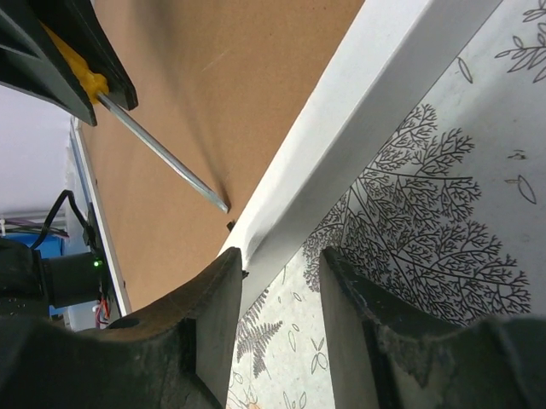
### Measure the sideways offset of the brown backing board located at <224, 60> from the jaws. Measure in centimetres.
Roughly 2.5 centimetres left.

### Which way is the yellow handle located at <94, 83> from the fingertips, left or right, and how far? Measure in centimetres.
Roughly 9.3 centimetres left.

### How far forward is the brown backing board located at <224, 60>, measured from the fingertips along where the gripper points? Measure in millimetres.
73 millimetres ahead.

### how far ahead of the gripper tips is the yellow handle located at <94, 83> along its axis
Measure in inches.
Still 3.3 inches.

